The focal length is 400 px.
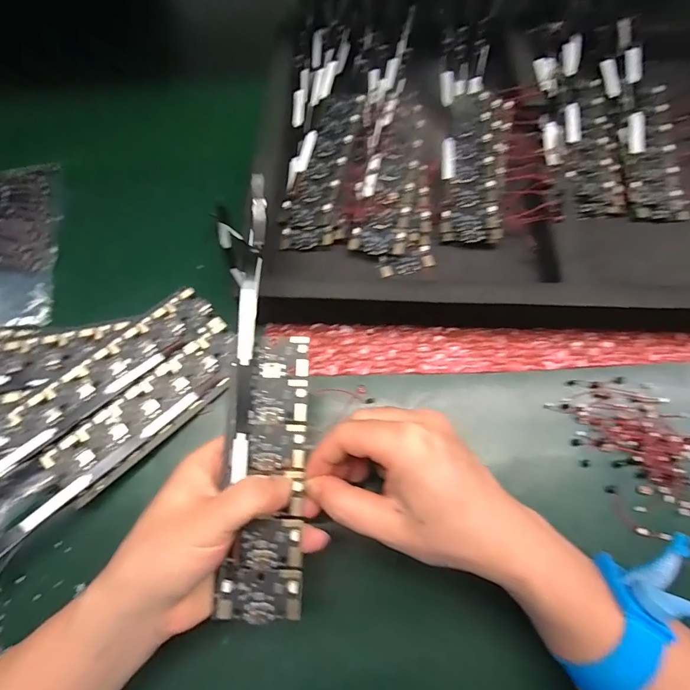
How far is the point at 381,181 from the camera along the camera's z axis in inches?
11.66

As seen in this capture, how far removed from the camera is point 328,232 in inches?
11.25

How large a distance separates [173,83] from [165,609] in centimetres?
76.4

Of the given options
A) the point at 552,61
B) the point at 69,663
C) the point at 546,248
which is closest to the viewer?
the point at 69,663

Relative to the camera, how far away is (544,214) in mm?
272

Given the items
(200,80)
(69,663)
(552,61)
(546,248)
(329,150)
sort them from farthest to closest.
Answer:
(200,80), (552,61), (329,150), (546,248), (69,663)

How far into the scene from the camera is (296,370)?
0.205 m

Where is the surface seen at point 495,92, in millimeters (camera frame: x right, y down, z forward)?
(122, -205, 326)

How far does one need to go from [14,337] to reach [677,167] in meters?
0.494

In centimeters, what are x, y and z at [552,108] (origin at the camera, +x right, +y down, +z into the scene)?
(16.6, -19.0, 32.3)

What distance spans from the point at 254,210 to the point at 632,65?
0.349 m

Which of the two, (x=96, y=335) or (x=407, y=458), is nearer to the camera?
(x=407, y=458)

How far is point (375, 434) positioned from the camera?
0.173 m

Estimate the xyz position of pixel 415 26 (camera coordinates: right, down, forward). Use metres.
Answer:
(0.063, -0.288, 0.363)

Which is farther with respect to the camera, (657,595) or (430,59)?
(430,59)

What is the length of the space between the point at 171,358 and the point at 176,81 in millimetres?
619

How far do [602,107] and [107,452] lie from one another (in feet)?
1.483

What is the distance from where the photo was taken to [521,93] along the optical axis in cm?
32.5

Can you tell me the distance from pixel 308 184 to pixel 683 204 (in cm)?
27.9

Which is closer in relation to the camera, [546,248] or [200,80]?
[546,248]

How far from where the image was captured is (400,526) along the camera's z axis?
16.8 cm

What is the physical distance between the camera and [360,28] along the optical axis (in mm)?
359

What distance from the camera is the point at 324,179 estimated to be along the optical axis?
299 mm
